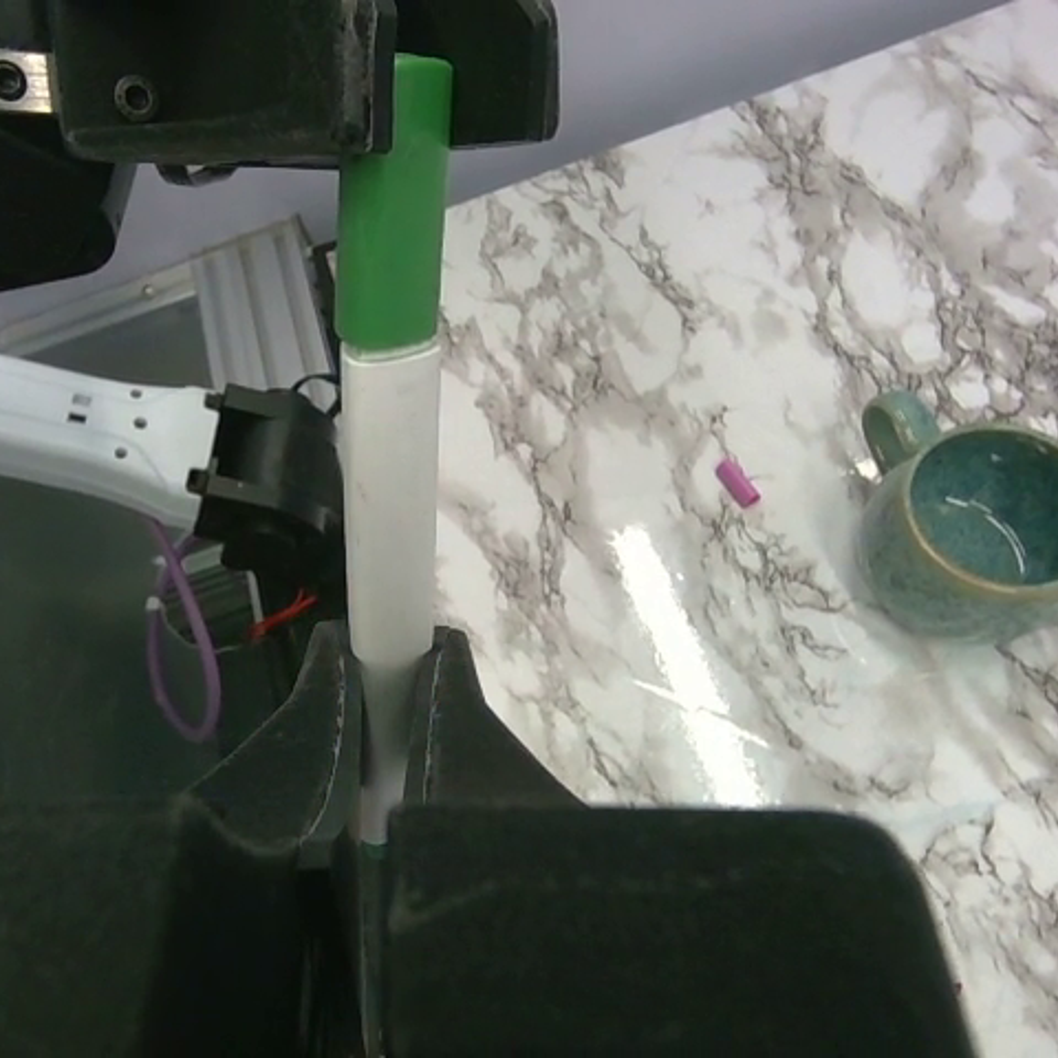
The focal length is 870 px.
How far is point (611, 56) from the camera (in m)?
0.628
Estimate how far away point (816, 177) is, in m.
0.612
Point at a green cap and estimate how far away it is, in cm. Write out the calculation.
Pixel: (391, 192)
Edges: (385, 348), (400, 55)
Size in the image = √((400 - 385)² + (348 - 55)²) = 293 px
Actual size ≈ 2.9 cm
Depth = focal length × actual size / size in the image = 870 × 2.9 / 293 = 8.6 cm
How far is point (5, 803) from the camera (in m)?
0.547
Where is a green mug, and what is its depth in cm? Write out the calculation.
Pixel: (988, 519)
Edges: (984, 640), (988, 424)
Size in the image = √((988 - 984)² + (640 - 424)²) = 216 px
Actual size ≈ 10.9 cm
Depth = focal length × actual size / size in the image = 870 × 10.9 / 216 = 43.9 cm
